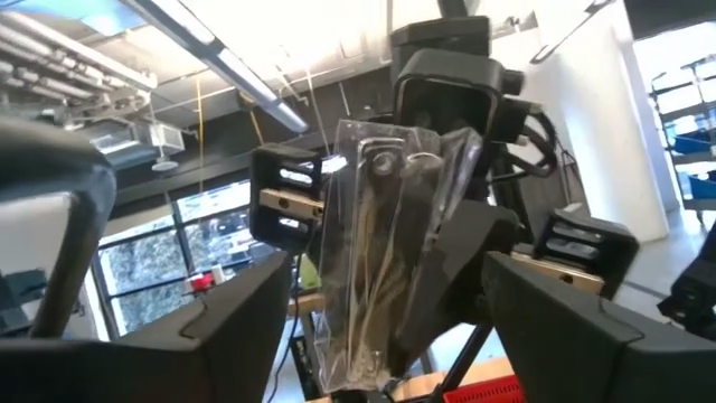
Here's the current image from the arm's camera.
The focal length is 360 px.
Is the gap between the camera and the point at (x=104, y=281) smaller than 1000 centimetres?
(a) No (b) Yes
(b)
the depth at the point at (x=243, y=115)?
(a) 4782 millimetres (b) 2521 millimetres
(a)
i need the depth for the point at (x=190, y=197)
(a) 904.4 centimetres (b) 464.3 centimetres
(b)
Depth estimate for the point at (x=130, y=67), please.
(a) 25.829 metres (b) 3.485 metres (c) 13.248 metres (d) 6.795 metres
(b)
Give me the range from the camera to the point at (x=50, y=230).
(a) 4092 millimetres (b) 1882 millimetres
(a)
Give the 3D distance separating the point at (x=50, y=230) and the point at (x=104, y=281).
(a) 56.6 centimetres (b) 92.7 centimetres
(b)
